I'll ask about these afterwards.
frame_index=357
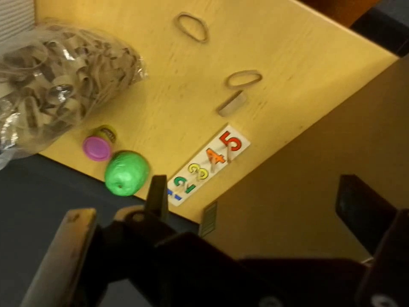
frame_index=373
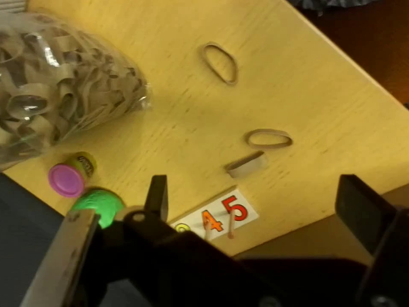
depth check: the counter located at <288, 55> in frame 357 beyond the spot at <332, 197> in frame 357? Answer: yes
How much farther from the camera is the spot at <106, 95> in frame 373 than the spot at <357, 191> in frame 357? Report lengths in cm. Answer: 17.0 cm
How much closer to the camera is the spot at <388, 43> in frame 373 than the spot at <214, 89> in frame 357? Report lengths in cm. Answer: 11.5 cm
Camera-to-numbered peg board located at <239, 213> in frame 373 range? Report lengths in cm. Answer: 42.9 cm
